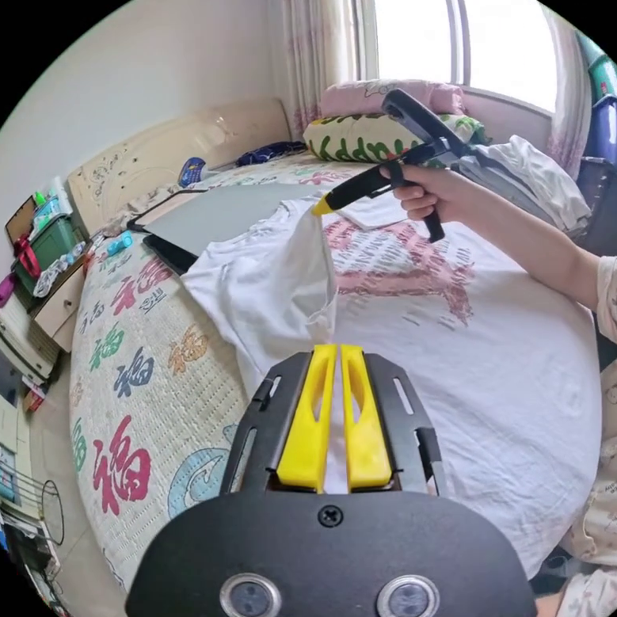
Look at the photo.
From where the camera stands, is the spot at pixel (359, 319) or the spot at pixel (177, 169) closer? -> In this photo, of the spot at pixel (359, 319) and the spot at pixel (177, 169), the one closer to the camera is the spot at pixel (359, 319).
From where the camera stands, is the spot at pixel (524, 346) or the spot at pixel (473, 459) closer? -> In this photo, of the spot at pixel (524, 346) and the spot at pixel (473, 459), the one closer to the camera is the spot at pixel (473, 459).
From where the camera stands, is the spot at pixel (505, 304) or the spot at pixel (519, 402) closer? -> In this photo, of the spot at pixel (505, 304) and the spot at pixel (519, 402), the one closer to the camera is the spot at pixel (519, 402).
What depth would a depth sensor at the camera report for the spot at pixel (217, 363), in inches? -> The image puts the spot at pixel (217, 363) at a depth of 18.6 inches.
